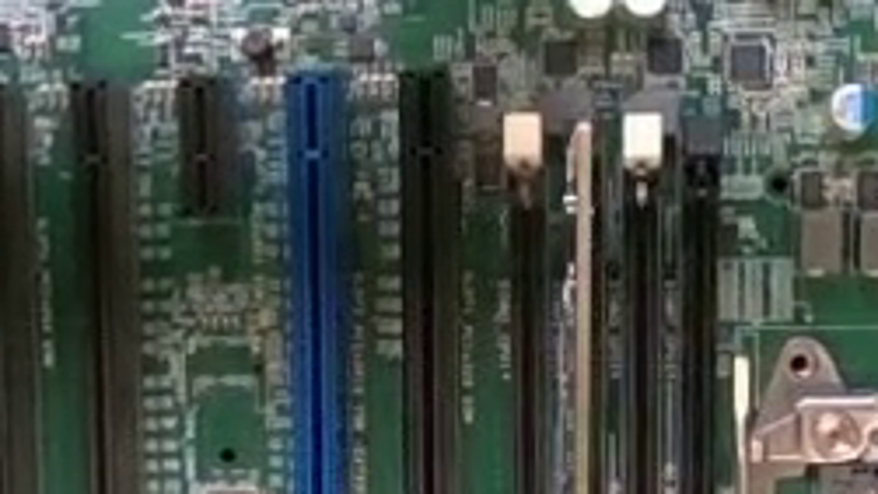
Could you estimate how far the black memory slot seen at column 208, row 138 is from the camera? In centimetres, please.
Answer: roughly 25.2 cm
